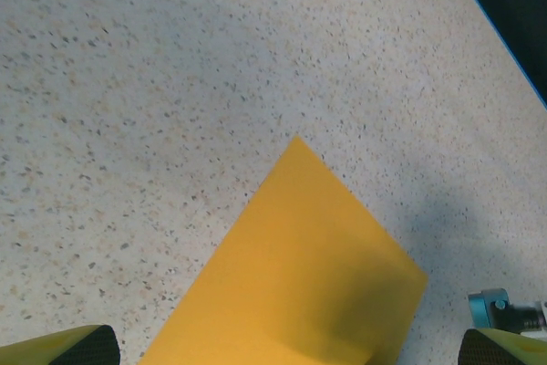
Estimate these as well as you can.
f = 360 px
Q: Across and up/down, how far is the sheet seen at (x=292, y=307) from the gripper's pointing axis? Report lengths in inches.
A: right by 0.1 in and down by 4.1 in
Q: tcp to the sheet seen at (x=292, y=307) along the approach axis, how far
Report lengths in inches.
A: 5.1 in
